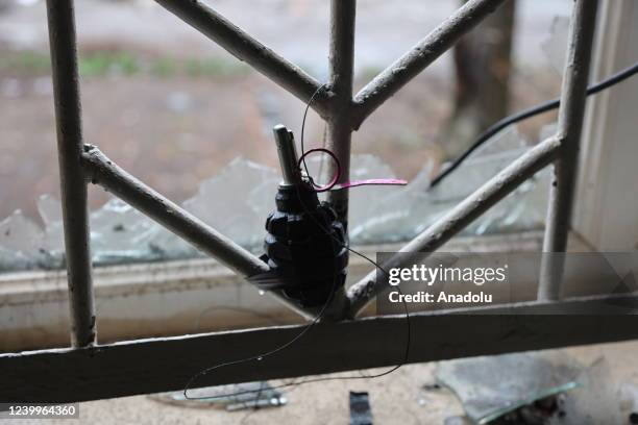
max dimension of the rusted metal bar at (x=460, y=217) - 7 in.
